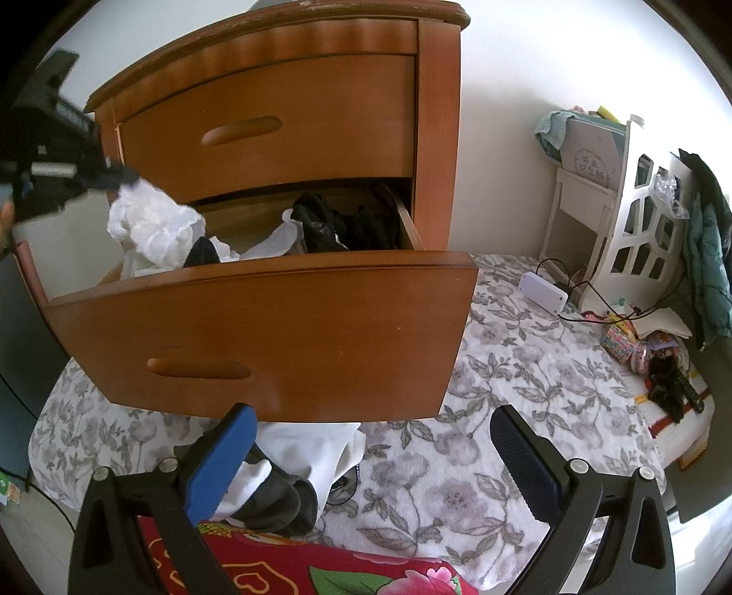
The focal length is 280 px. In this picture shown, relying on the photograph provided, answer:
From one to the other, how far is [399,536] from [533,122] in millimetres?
878

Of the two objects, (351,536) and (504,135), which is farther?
(504,135)

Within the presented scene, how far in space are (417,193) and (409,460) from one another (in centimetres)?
31.5

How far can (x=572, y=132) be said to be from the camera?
1.322ft

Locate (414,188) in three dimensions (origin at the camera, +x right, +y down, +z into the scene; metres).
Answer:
(0.049, -0.149, 0.287)

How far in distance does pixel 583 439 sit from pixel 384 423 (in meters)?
0.30

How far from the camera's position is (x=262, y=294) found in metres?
0.14

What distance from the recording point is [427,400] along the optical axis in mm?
210

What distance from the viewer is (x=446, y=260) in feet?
0.45

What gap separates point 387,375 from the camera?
0.618 feet

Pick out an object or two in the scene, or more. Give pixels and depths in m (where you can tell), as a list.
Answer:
- floral sheet (503, 375): 0.407 m
- white underwear (156, 229)
- wooden nightstand (320, 91): 0.215 m
- red floral cloth (298, 568)
- white rack (636, 219)

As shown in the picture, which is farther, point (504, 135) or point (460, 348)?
point (504, 135)

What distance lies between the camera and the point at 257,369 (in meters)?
0.18

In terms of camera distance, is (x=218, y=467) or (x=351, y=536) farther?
(x=351, y=536)

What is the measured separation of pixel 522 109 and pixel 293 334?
75.9cm

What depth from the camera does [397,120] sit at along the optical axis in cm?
23.9

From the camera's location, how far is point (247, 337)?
0.16 meters

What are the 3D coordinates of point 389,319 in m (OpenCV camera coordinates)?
(0.010, -0.002, 0.157)
